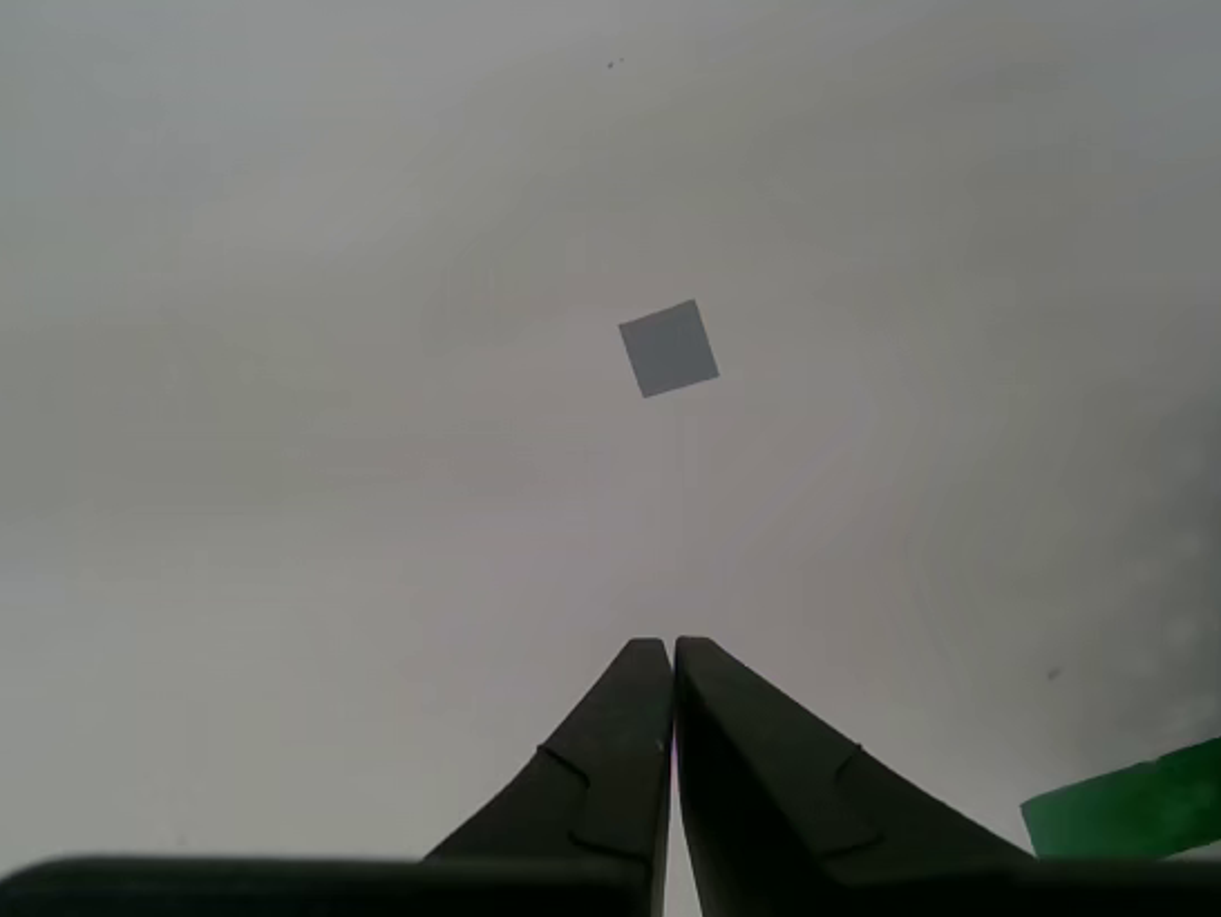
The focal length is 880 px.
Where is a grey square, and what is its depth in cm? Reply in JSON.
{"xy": [667, 345], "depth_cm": 25.2}
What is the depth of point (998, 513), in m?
0.25
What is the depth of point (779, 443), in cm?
24.9
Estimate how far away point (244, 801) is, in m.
0.24
